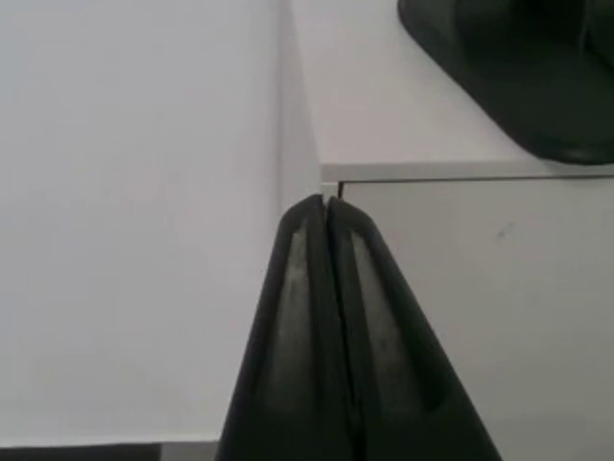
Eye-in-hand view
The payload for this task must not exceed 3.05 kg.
- Which of the point at (609, 189) and the point at (26, 57) is at the front, depth-wise?
- the point at (609, 189)
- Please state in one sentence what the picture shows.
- The picture shows a dark two-fingered gripper in front of a white piece of furniture that has a black object resting on top.
- is the point @ (568, 335) closer than 16 cm to the camera
- no
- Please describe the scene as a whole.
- Two dark gripper fingers extend upward from the bottom of the view, with their tips close together. Behind them is a white, box-like piece of furniture with a black object on its top, and a plain pale surface fills the left side.
- As seen in the photo, which lies farther from the camera: the point at (0, 246) or the point at (47, 43)?
- the point at (0, 246)
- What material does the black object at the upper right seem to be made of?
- It appears to be plastic.
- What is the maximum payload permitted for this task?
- 3.05 kg
